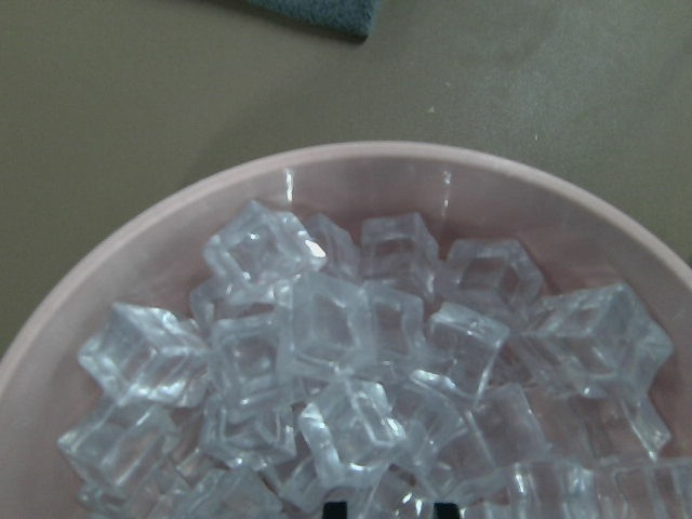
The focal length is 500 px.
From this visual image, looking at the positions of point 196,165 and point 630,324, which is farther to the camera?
point 196,165

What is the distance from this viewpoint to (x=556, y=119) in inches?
8.51

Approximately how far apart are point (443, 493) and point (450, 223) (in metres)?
0.085

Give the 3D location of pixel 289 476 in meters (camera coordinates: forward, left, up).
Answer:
(0.156, 0.018, -0.068)

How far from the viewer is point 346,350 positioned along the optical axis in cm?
14.0

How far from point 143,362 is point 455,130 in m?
0.154

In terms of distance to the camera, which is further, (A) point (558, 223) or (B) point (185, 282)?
(B) point (185, 282)

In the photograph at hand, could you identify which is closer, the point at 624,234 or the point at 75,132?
the point at 624,234

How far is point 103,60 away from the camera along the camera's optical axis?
0.704 feet

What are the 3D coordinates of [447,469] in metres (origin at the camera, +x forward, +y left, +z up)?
(0.158, -0.031, -0.067)

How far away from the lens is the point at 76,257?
0.699ft

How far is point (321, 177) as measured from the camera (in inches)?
4.87

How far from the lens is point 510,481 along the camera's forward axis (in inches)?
6.09

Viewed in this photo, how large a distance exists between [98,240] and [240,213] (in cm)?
11.6

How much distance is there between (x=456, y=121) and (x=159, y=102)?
128 millimetres

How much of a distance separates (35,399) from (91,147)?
0.414 feet

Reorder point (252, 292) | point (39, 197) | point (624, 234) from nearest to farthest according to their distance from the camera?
point (624, 234)
point (252, 292)
point (39, 197)

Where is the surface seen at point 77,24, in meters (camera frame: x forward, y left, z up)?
(0.215, 0.116, 0.101)

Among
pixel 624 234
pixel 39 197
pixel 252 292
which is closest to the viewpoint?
pixel 624 234

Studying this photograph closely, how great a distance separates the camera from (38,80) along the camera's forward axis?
8.42 inches

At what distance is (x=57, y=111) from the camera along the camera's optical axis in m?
0.214

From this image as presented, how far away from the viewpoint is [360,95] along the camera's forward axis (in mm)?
215

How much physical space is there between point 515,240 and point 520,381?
0.045 meters
